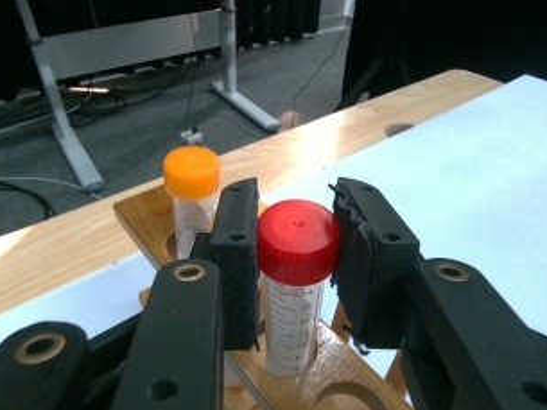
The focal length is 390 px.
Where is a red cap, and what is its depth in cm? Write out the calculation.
Location: (298, 226)
Endpoints: (298, 201), (298, 285)
Size in the image = 285 - 201 = 84 px
Actual size ≈ 2.1 cm
Distance = focal length × actual size / size in the image = 390 × 2.1 / 84 = 9.8 cm
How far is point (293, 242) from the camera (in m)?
0.085
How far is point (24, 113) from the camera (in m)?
1.684
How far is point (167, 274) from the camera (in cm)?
6.8
